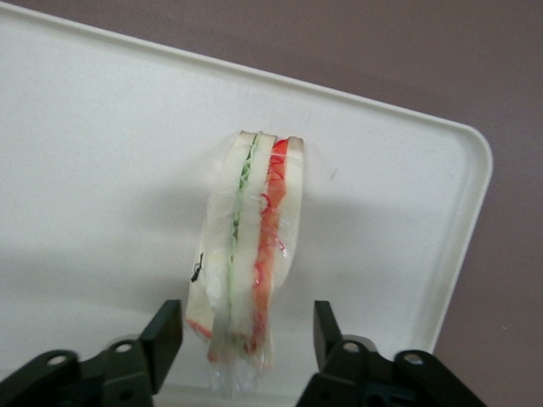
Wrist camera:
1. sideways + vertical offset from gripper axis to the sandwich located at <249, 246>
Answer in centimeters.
To line the gripper up with the sandwich located at <249, 246> in its own frame, it should move 0.1 cm left and 2.8 cm up.
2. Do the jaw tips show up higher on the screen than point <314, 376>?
Yes.
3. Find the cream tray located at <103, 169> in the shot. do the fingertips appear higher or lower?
In the shot, the fingertips appear lower than the cream tray located at <103, 169>.
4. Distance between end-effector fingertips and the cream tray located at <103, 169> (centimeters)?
Distance from the claw tips to the cream tray located at <103, 169> is estimated at 14.1 cm.
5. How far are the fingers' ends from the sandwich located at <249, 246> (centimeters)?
The gap from the gripper tips to the sandwich located at <249, 246> is around 3.6 cm.
